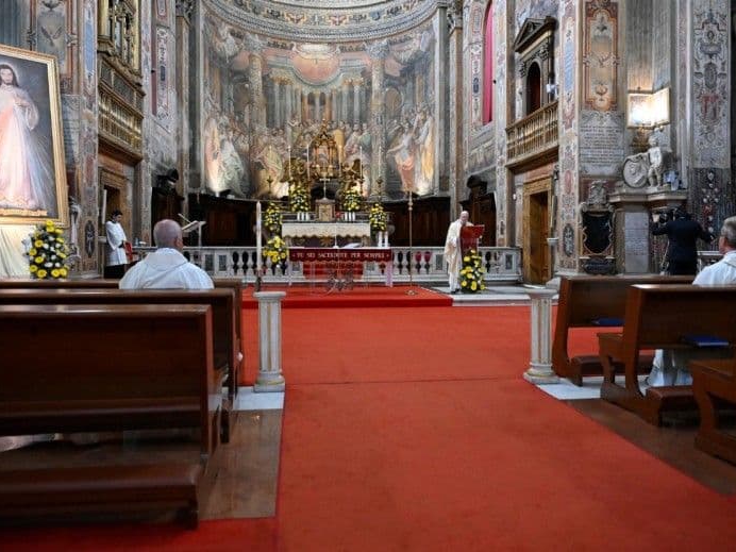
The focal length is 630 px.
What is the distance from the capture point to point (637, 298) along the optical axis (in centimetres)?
414

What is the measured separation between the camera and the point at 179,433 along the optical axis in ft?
12.0

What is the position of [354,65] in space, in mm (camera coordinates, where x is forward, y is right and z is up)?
(24908, -524, 8325)

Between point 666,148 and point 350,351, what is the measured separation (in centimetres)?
840

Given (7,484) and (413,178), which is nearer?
(7,484)

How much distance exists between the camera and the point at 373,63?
24.6 m

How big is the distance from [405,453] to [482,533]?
3.35 feet

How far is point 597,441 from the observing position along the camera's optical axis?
3718 mm

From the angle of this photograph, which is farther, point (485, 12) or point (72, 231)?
point (485, 12)

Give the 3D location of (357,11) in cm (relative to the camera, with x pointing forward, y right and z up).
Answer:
(2472, -39, 1039)

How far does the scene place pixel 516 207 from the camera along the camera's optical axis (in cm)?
1713

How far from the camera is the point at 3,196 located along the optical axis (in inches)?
371

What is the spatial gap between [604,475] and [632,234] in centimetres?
974

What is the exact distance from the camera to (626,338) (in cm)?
426

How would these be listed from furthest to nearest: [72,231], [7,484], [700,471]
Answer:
1. [72,231]
2. [700,471]
3. [7,484]

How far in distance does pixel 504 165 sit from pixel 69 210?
36.8 ft

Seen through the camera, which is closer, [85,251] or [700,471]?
[700,471]

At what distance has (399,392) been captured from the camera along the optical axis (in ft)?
16.1

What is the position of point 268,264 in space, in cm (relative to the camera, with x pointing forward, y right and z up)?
(1485, -234, 28)

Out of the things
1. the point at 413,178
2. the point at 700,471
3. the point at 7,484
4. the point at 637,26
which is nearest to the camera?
the point at 7,484

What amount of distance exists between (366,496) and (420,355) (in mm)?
3656

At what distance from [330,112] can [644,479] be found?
23.4 metres

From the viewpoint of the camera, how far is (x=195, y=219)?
2021 centimetres
